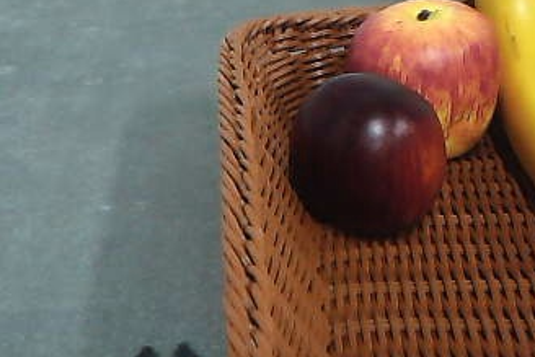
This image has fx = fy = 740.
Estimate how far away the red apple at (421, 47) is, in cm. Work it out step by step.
Real size ≈ 6.8 cm
Endpoints: (378, 11), (493, 108)
Size in the image = √((493 − 378)² + (108 − 11)²) = 150 px
Depth = focal length × real size ÷ size in the image = 740 × 6.8 ÷ 150 = 33.5 cm
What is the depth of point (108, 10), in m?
0.627
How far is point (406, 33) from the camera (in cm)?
32.9
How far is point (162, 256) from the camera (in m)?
0.335
